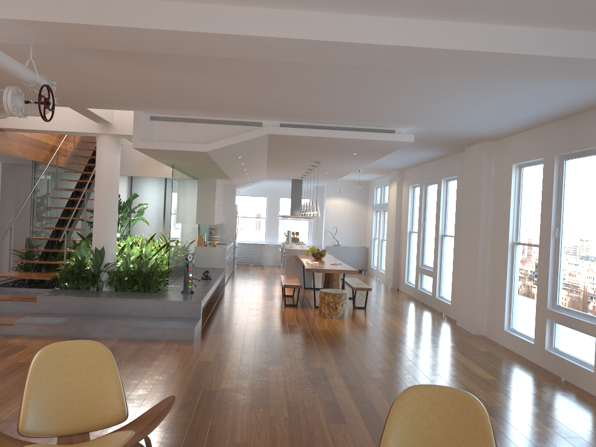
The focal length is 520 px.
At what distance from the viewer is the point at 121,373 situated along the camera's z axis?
4.87 meters

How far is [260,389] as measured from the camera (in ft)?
15.1

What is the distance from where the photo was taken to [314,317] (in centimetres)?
808

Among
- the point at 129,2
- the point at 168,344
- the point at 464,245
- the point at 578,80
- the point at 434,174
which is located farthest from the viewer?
the point at 434,174

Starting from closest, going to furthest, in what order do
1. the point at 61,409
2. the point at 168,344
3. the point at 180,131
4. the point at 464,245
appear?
the point at 61,409 → the point at 168,344 → the point at 180,131 → the point at 464,245

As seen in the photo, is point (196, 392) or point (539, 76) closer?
point (539, 76)

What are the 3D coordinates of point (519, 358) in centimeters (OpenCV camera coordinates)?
(259, 158, 612)

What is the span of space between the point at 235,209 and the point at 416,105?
355 inches

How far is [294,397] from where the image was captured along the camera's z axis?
4.42 metres

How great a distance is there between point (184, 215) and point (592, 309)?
671 centimetres

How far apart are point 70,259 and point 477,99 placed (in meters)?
6.50

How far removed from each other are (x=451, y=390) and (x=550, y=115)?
3971 mm

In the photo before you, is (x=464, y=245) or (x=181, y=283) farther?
(x=181, y=283)

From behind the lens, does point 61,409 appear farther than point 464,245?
No

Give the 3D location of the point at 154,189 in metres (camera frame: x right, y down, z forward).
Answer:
(-3.22, -0.76, 11.67)

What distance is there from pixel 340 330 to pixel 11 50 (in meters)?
5.09

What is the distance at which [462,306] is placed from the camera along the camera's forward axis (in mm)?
7820

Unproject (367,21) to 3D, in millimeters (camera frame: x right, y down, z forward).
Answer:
(429, -1253, 3240)

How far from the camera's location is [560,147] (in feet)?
18.4

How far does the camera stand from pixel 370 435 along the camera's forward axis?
147 inches

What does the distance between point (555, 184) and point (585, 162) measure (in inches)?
18.5

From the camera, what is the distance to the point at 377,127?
6.55 metres

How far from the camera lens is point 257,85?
4745 millimetres
